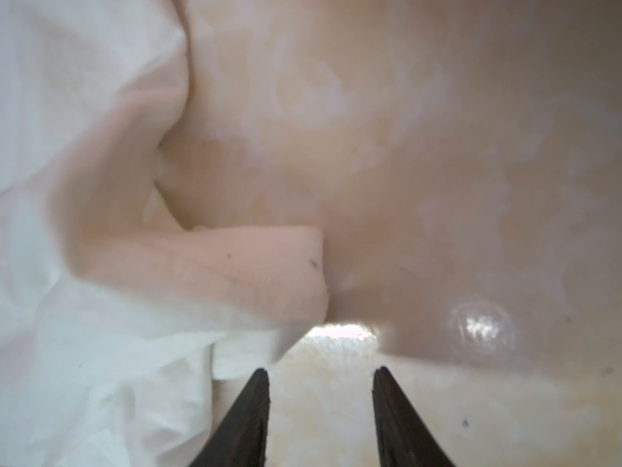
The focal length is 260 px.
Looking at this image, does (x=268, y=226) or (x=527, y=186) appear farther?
(x=268, y=226)

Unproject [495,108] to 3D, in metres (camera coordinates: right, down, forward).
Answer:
(0.054, -0.034, 0.075)

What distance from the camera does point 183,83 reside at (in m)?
0.099

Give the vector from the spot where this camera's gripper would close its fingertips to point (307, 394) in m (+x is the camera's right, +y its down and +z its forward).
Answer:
(-0.004, 0.020, 0.027)

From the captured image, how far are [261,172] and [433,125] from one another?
62 millimetres

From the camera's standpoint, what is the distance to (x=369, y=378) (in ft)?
0.361

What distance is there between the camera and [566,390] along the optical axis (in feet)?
0.288

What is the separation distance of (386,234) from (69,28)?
0.479 ft

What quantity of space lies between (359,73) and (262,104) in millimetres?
35

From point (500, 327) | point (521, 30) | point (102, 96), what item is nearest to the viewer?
point (521, 30)

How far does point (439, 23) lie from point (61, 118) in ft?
0.505

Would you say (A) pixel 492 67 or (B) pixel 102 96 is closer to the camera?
(A) pixel 492 67

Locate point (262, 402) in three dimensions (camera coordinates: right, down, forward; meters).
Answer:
(-0.015, 0.049, 0.082)

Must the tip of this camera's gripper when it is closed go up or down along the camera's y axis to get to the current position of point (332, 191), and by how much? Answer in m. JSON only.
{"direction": "up", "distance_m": 0.065}

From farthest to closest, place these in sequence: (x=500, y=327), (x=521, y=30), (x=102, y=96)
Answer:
(x=102, y=96)
(x=500, y=327)
(x=521, y=30)

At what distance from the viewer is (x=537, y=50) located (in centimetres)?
6.9

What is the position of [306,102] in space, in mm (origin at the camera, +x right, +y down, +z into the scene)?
(-1, -42, 90)

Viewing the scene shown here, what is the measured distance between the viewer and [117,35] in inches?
4.00

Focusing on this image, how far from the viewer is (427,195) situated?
0.086 metres

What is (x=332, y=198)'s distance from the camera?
9.6 cm

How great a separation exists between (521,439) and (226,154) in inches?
6.01

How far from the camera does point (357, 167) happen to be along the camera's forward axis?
0.091 meters

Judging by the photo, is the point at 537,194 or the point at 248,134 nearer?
the point at 537,194

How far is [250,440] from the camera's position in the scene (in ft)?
0.235

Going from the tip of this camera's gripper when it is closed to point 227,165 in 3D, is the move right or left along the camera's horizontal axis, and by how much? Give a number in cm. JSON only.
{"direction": "left", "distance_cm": 3.5}

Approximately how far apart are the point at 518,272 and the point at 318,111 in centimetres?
8.4

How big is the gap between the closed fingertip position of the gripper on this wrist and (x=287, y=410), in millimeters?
47
